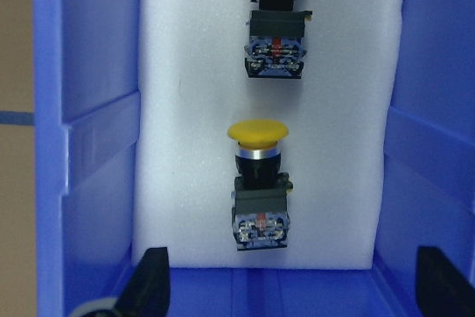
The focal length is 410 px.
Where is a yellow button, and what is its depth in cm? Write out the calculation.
Location: (257, 134)
Opposite edges: (227, 134), (287, 134)
Size in the image = 287 - 227 = 60 px
Physical size ≈ 3.7 cm
Depth = focal length · physical size / size in the image = 410 · 3.7 / 60 = 25.3 cm
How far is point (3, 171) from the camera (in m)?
0.300
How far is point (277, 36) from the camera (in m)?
0.237
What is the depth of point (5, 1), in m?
0.282
